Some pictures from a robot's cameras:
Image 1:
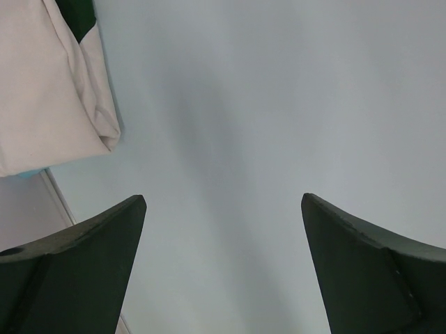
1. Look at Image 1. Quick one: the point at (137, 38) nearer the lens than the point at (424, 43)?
No
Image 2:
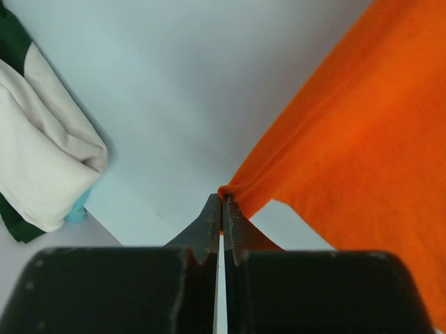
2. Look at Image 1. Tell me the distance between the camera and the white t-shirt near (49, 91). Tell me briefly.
0.270 meters from the camera.
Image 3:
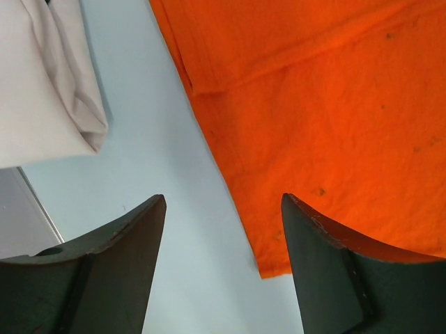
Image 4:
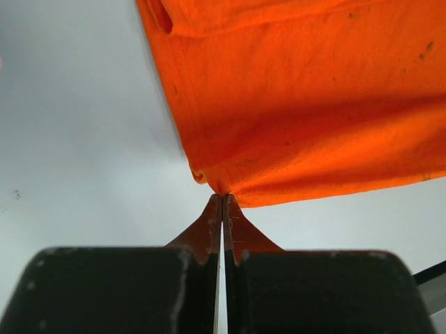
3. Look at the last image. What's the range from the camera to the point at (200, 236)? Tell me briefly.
0.089 meters or so.
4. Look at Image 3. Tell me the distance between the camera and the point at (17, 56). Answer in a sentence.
It's 0.194 meters away.
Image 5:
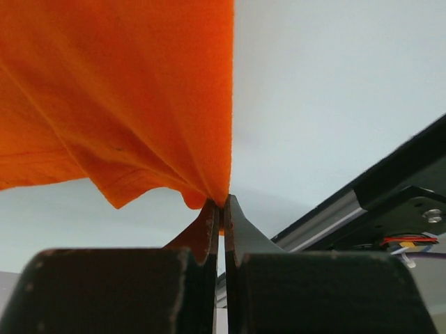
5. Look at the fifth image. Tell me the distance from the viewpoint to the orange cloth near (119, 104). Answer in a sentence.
That's 0.135 meters.
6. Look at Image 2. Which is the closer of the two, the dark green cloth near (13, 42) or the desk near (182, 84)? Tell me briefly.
Going with the desk.
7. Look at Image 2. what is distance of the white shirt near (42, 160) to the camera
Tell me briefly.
Roughly 0.249 meters from the viewpoint.
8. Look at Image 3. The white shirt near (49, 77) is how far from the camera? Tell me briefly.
0.202 meters.
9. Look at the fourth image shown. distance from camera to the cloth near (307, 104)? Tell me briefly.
Roughly 0.225 meters.
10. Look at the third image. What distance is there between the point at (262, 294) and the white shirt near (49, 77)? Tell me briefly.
Around 0.272 meters.
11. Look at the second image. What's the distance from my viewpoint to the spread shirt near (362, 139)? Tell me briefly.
Approximately 0.154 meters.
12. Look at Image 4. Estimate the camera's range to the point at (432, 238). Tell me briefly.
Maybe 0.388 meters.
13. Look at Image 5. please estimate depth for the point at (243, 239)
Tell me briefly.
Estimated at 0.085 meters.
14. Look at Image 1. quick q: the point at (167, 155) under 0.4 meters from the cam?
Yes
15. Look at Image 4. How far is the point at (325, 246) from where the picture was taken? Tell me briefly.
About 0.312 meters.
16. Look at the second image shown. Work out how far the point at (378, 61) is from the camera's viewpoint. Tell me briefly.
Maybe 0.134 meters.
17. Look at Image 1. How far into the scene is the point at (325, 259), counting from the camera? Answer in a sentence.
That's 0.117 meters.
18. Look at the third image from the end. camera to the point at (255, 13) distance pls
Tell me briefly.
0.193 meters from the camera.
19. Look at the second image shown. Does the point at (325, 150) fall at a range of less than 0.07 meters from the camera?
No
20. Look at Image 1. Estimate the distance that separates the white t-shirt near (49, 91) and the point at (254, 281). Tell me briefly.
About 0.305 meters, straight-line.
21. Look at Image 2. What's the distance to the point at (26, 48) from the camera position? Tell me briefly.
About 0.257 meters from the camera.
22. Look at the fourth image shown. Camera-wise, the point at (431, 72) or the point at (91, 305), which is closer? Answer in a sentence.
The nearer one is the point at (91, 305).
